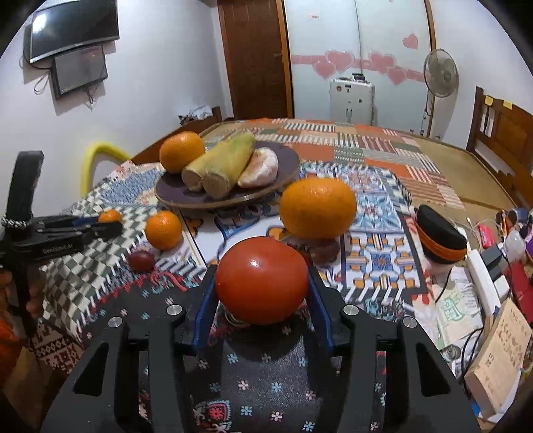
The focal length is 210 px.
If a fog effect that thickens with distance were added to this image, which of the orange at column 317, row 208 or the red tomato at column 262, row 284 would stay more clearly visible?
a) the red tomato b) the orange
a)
If the plate at column 173, row 193 were shoved to the left across the picture, would it head toward the middle or the edge?
a) the middle b) the edge
b)
Would the plate at column 173, row 193 be left of centre in a horizontally flipped copy of this image?
a) no b) yes
a)
If the photo is trimmed a little at a time from the bottom, which of the red tomato at column 262, row 284 or the orange at column 317, row 208 gets cut off first?
a) the red tomato b) the orange
a)
